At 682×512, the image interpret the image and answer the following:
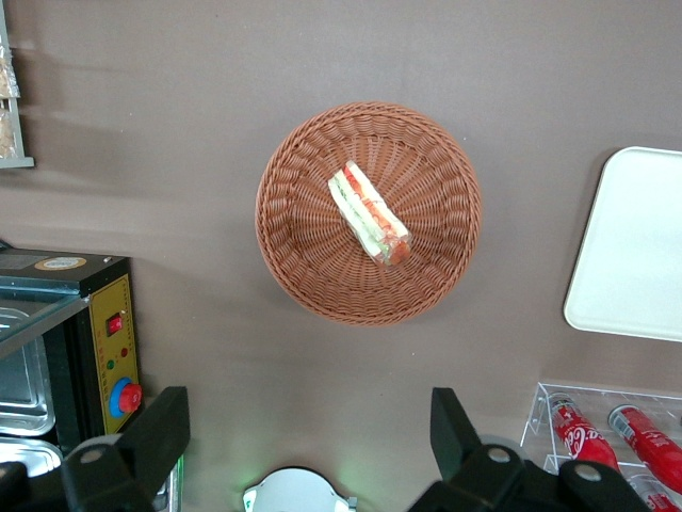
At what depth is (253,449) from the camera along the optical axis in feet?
2.32

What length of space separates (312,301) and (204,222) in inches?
7.78

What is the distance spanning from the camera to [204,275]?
62.4 cm

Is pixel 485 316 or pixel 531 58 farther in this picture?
pixel 485 316

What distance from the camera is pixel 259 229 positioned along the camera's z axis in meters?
0.55

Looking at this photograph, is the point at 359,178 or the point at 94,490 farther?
the point at 359,178

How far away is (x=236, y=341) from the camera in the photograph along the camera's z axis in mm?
653

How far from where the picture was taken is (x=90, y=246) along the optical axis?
0.62 m

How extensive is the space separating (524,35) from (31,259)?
72.2cm

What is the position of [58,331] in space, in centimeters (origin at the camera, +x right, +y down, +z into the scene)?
(-35.6, 8.7, 51.2)

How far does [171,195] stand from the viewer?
23.31 inches

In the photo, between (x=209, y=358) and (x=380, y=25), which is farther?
(x=209, y=358)

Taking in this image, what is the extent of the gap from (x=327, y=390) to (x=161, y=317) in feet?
0.94

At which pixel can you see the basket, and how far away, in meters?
[289, 228], 0.586 meters

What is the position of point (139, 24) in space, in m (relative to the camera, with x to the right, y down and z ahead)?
(-0.265, -0.307, 0.531)

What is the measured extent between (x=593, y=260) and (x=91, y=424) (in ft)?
2.40

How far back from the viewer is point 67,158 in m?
0.58

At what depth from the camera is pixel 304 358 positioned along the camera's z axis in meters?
0.66
